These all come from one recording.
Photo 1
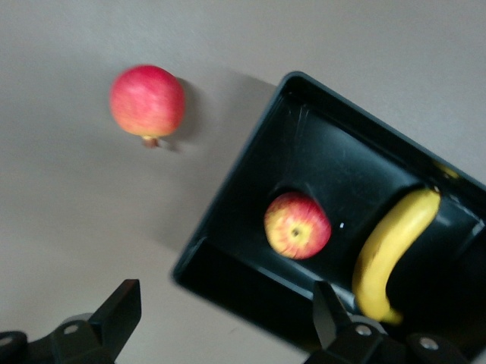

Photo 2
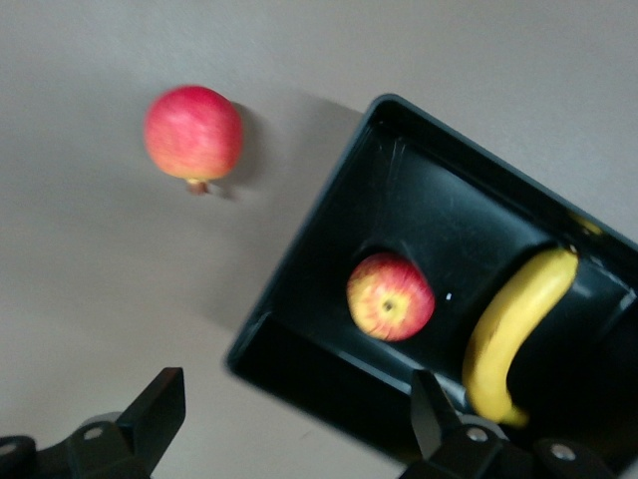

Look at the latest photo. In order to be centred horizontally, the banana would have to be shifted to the left.
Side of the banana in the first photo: right.
